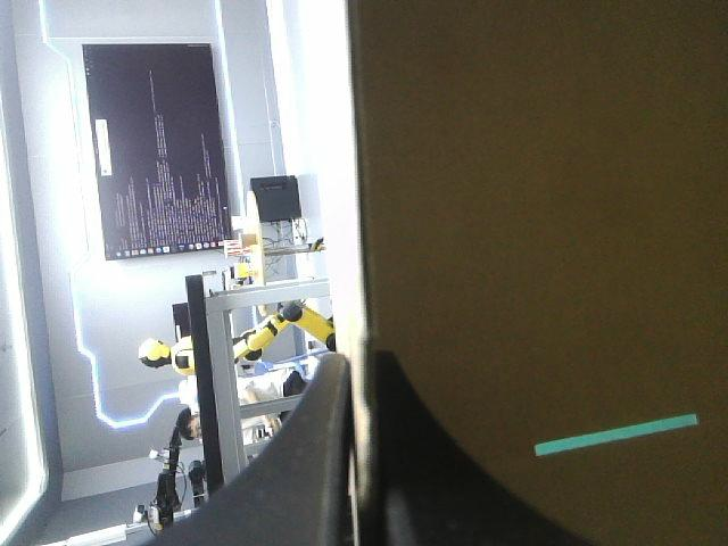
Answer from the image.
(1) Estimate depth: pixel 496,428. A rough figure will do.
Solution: 11 centimetres
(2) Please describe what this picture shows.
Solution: A large brown surface with a teal strip fills the right side of a sideways view, while a wall-mounted screen, yellow and black robotic arms, a metal frame and a person appear on the left.
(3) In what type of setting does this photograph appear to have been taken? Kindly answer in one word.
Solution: Laboratory
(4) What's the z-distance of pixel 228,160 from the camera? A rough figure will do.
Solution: 477 centimetres
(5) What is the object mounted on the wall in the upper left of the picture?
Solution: It is a large display screen with a dark background.
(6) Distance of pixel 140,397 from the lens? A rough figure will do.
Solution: 468 centimetres
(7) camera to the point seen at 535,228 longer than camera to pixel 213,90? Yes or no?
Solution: no
